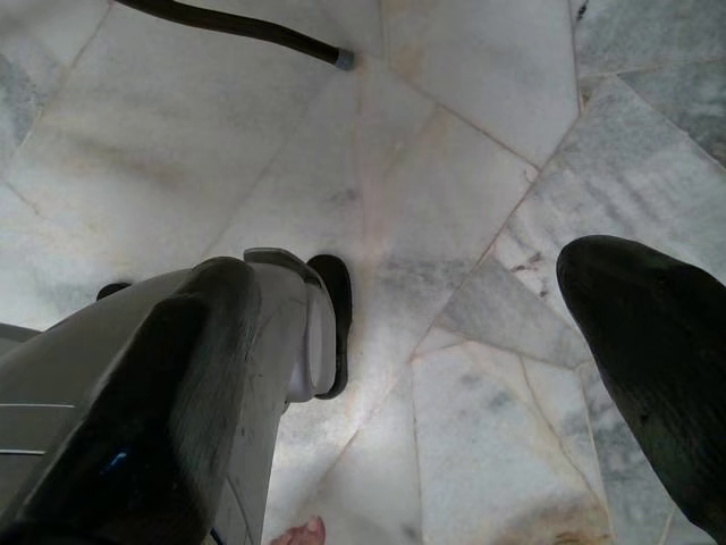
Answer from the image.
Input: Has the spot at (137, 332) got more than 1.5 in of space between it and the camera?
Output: yes
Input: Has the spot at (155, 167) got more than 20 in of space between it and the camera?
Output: yes
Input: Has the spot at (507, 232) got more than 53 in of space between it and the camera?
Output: no
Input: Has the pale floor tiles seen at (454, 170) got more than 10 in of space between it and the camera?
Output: yes
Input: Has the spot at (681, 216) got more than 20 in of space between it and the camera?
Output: yes
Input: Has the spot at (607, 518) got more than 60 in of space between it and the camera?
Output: no
